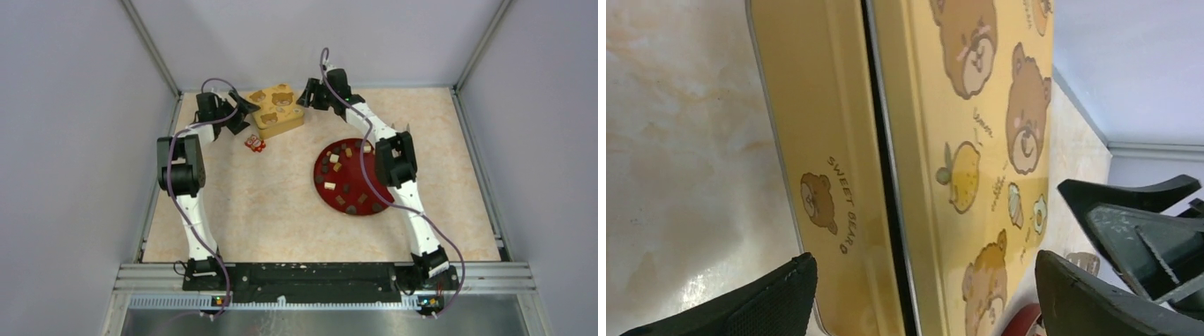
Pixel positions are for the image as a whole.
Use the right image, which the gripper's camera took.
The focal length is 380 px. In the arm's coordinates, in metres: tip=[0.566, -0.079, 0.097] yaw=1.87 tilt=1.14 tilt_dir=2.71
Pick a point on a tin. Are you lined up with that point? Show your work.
Tin: at (846, 176)
Spot straight below the gripper: (926, 261)
Error right in the picture ≈ -0.015 m
Error up in the picture ≈ 0.032 m
Picture right, in the arm's axes = (cos(yaw), sin(yaw)) = (cos(1.87), sin(1.87)) = (-0.295, 0.956)
Picture up, in the arm's axes = (-sin(yaw), cos(yaw)) = (-0.956, -0.295)
Move = error right × picture right + error up × picture up = -0.015 × (-0.295, 0.956) + 0.032 × (-0.956, -0.295) = (-0.026, -0.024) m
Goal = tip + move = (0.566, -0.079) + (-0.026, -0.024) = (0.540, -0.103) m
Distance to move = √((-0.026)² + (-0.024)²) = 0.035 m
Lined up (within 0.02 m)? 0.035 ≥ 0.02, so no
